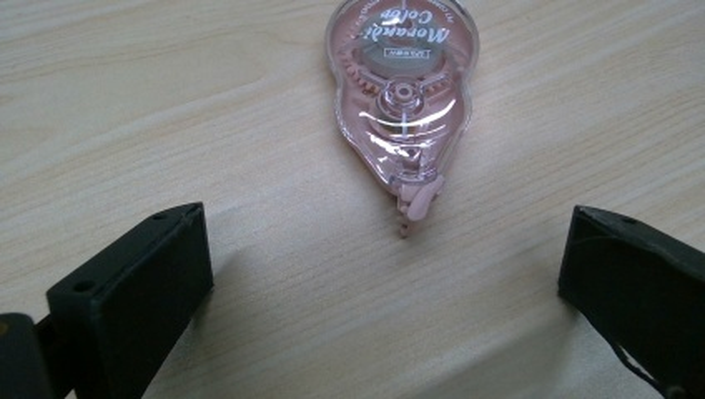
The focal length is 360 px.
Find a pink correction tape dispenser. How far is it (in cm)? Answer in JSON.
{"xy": [403, 45], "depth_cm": 11.8}
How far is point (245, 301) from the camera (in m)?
0.096
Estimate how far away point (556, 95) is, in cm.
12.5
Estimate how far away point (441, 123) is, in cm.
10.9
